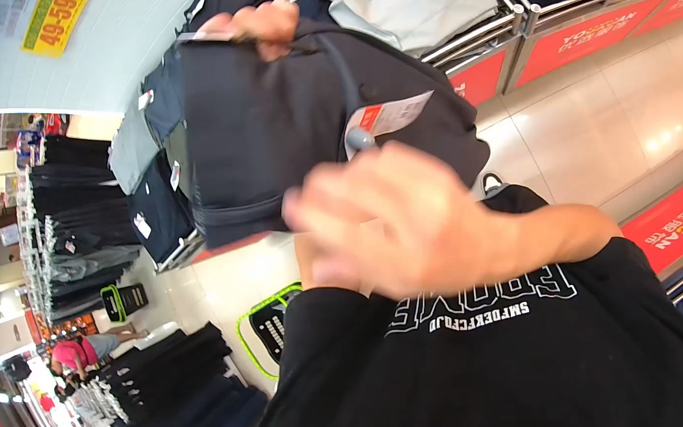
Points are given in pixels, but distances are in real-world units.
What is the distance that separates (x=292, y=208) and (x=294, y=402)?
0.581ft

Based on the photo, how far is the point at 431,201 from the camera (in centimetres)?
15.3

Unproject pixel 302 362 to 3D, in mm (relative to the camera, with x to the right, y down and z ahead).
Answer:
(-42, 140, 263)

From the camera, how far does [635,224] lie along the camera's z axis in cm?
74.8

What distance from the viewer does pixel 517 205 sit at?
455mm

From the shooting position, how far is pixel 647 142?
0.826 metres

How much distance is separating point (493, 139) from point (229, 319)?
2151 mm

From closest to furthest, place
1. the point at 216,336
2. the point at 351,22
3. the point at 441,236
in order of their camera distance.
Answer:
the point at 441,236 → the point at 351,22 → the point at 216,336

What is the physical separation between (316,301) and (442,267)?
0.202 meters

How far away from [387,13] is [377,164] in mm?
546

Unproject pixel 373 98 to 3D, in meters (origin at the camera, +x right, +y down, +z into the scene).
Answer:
(0.023, -0.091, 0.227)

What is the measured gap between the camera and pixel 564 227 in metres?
0.215

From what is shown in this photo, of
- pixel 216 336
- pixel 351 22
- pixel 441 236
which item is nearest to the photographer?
pixel 441 236

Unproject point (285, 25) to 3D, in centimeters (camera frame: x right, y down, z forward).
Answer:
(-4.7, -13.5, 18.9)

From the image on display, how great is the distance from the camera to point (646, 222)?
70.9cm

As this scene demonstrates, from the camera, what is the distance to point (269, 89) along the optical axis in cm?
17.0

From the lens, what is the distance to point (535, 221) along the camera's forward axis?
0.206 m

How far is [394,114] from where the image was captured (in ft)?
0.785

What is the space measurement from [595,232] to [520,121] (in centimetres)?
113.8

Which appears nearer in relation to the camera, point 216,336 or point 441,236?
point 441,236

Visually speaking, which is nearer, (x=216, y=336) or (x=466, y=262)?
(x=466, y=262)

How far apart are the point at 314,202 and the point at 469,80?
2.715ft
